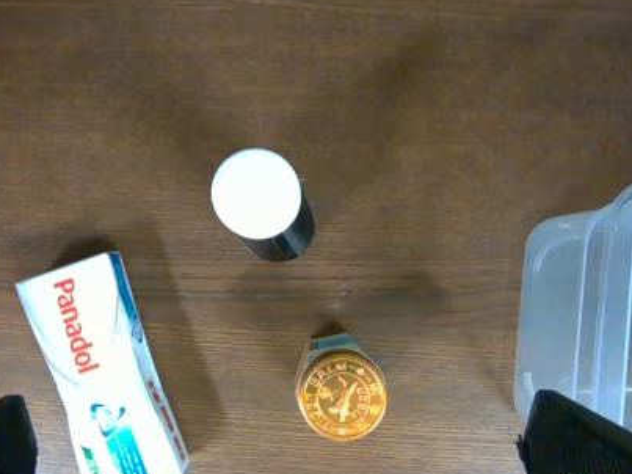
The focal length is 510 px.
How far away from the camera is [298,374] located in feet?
0.837

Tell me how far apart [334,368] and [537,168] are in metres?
0.158

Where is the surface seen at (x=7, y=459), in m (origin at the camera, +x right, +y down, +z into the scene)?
(-0.053, 0.038, 0.083)

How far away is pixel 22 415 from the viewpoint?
8.9 cm

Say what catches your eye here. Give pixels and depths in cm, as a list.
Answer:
- white cap (257, 201): 17.1 cm
- Panadol box (102, 374): 24.2 cm

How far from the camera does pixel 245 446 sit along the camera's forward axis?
0.906 ft

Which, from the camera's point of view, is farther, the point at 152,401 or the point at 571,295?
the point at 571,295

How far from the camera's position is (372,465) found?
10.96 inches

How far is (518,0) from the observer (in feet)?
0.940

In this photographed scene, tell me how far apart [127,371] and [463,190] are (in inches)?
7.83

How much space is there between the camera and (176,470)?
0.809 feet

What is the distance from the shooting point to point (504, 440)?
281mm

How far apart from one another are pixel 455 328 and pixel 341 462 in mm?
96

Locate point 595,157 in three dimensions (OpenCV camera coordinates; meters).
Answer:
(0.151, -0.043, 0.286)

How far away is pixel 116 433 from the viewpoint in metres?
0.242

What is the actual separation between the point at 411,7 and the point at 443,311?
0.551 ft

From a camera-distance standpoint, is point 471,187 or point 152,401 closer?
point 152,401
